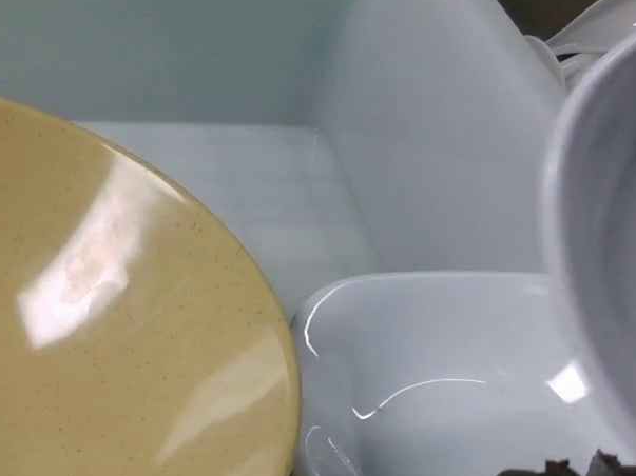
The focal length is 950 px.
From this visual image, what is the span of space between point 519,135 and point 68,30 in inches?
11.80

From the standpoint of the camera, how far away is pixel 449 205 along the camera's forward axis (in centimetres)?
47.9

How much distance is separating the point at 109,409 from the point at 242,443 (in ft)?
0.209

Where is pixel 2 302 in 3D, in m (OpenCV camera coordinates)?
(-0.112, 0.023, 0.330)

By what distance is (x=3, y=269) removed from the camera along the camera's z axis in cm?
33.3

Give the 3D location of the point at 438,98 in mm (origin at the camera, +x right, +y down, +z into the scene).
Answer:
(60, -71, 500)

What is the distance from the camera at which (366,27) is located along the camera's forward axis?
0.594 metres

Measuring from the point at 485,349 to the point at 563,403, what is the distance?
1.20 inches

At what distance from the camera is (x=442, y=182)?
0.488 m

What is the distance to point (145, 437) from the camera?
0.291 m

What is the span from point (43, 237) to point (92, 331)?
41 mm

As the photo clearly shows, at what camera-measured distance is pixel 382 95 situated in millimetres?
568

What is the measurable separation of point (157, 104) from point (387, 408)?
37.5 cm

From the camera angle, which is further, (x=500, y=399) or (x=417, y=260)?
(x=417, y=260)

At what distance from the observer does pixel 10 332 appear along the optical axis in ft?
1.073

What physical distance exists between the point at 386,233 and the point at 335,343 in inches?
9.81

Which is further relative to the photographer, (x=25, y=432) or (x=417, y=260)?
(x=417, y=260)

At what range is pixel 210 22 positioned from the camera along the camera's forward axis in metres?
0.600

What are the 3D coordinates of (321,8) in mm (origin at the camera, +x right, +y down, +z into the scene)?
(1, -143, 611)

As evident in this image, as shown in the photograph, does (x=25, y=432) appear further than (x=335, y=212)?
No

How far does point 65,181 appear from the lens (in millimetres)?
338
